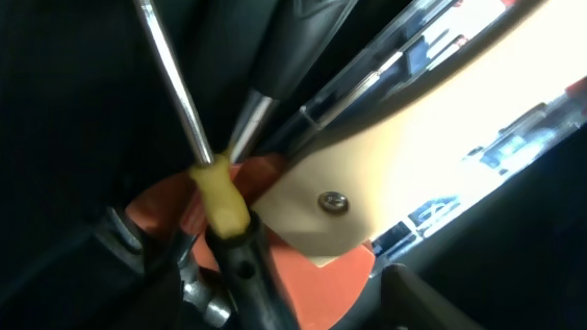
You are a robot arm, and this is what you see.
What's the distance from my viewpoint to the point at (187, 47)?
Relative to the camera, the point at (187, 47) sits at a depth of 0.123 m.
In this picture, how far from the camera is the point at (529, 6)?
The z-distance from the camera to the point at (529, 6) is 0.066 m.
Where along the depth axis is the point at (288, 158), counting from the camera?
Seen from the camera, the point at (288, 158) lies at a depth of 0.103 m.
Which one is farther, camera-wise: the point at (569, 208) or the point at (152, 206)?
Comparing the point at (152, 206) and the point at (569, 208), the more distant object is the point at (569, 208).
